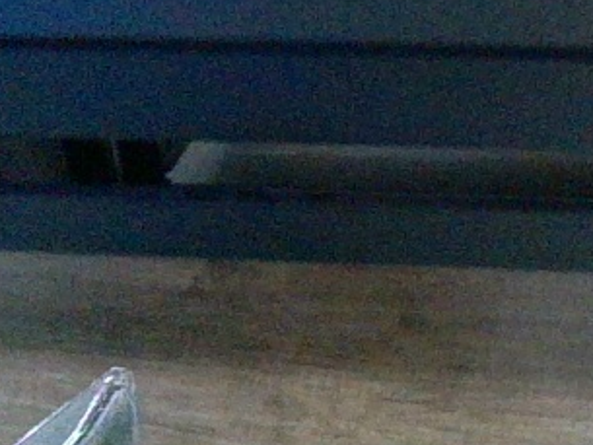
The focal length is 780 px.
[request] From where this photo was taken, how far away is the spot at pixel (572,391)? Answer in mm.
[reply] 347 mm
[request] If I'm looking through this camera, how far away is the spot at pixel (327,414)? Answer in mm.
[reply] 370 mm
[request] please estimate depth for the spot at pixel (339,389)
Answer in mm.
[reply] 366 mm
